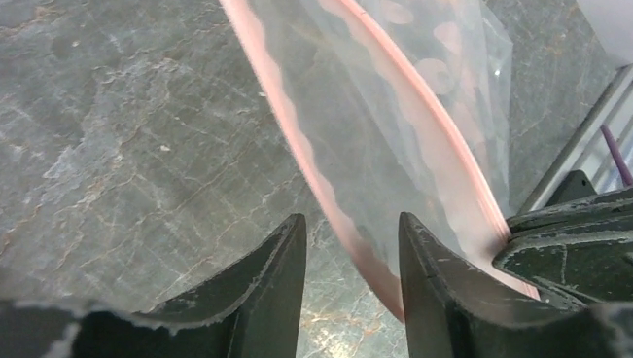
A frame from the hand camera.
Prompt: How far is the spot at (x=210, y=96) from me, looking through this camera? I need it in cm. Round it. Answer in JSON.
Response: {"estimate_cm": 28}

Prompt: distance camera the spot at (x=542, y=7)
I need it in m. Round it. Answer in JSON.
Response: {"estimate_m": 0.43}

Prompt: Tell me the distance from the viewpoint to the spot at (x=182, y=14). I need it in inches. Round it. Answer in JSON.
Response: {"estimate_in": 11}

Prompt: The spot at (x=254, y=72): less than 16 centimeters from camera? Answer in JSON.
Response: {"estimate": false}

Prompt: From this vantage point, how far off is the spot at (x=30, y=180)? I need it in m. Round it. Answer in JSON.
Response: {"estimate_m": 0.23}

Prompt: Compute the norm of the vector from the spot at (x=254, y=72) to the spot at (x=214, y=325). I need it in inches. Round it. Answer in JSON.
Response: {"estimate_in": 10}

